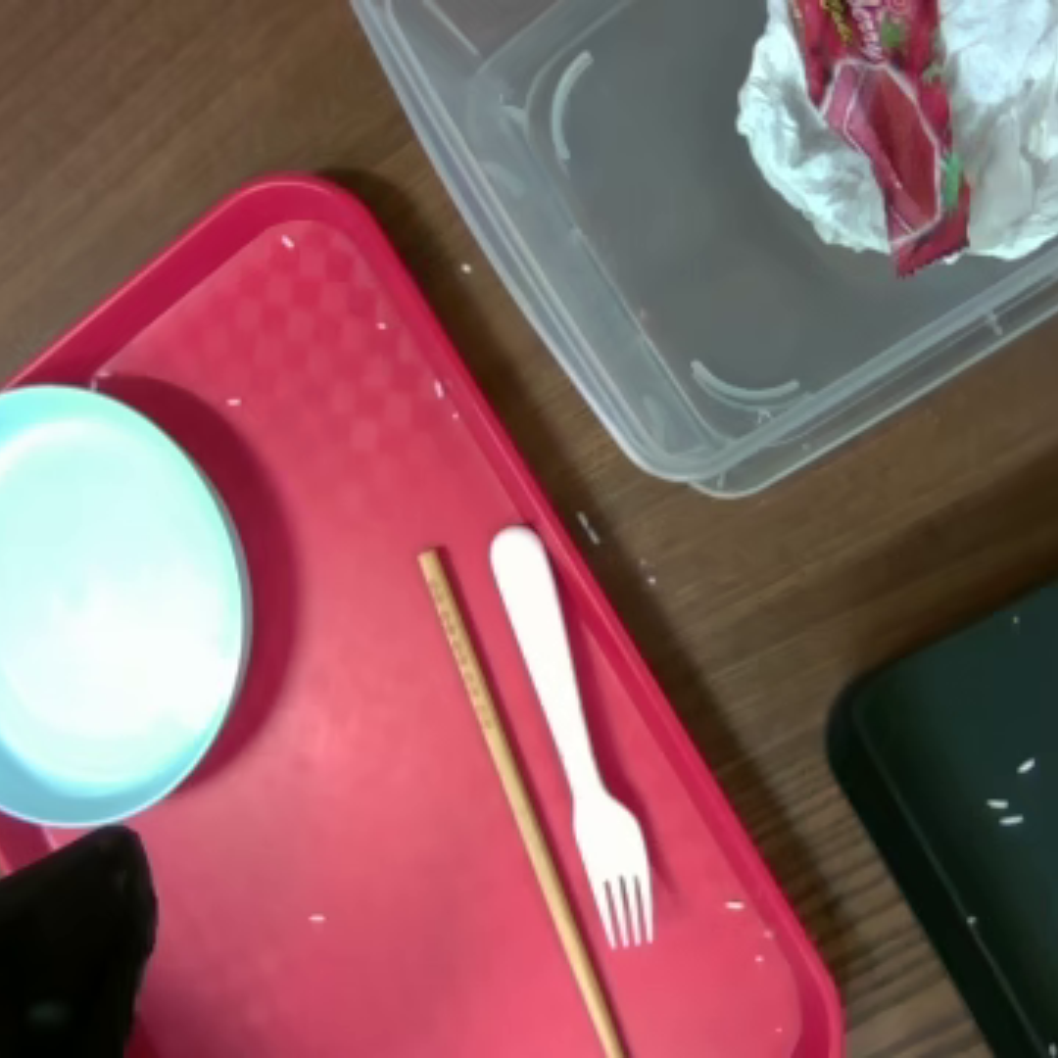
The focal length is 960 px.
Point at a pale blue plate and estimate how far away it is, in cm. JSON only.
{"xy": [66, 612], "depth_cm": 41.6}
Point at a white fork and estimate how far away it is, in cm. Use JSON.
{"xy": [612, 850], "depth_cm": 35.7}
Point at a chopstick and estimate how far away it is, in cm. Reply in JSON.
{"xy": [430, 556], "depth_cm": 37.2}
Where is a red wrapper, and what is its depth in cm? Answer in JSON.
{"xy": [906, 121], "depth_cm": 28.9}
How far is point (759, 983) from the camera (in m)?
0.351
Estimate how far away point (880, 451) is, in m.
0.338
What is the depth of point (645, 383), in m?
0.352
